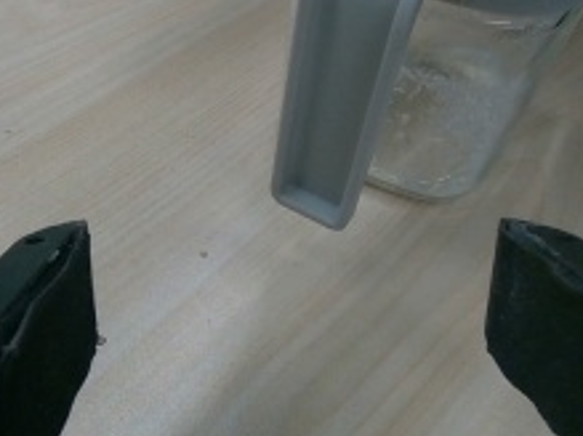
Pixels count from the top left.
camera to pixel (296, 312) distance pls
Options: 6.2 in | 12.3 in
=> 6.2 in
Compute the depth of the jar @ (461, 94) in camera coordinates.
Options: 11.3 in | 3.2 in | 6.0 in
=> 6.0 in
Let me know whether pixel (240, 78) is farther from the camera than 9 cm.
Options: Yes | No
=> Yes
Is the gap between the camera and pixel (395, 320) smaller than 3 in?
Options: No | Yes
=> No
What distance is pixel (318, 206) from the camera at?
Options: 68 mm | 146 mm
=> 146 mm
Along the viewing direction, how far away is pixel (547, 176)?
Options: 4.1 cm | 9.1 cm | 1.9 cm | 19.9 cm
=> 19.9 cm
